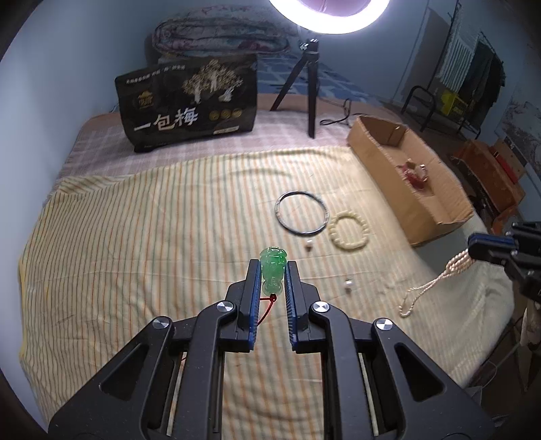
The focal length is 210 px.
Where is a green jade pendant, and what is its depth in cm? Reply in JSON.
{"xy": [273, 270], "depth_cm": 12.0}
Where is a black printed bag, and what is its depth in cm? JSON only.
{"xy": [189, 105], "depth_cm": 29.2}
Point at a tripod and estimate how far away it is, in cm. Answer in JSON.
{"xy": [312, 79], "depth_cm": 33.7}
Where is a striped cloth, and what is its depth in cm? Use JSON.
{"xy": [152, 244], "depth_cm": 21.4}
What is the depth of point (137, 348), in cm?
5.0
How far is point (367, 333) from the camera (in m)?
0.066
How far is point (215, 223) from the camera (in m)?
0.245
